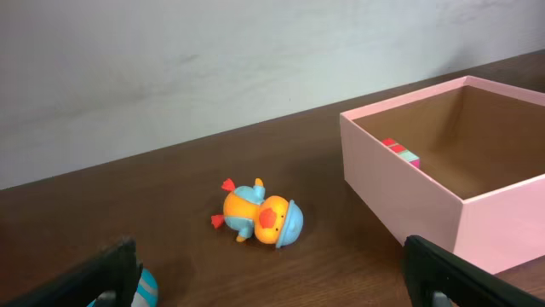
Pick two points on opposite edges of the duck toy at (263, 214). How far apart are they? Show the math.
Real span ≈ 9.7 cm
Endpoints: (223, 201), (302, 228)
Span in pixels = √((302 − 223)² + (228 − 201)²) = 83 px
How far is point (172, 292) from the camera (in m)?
0.29
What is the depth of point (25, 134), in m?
0.55
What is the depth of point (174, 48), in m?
0.53
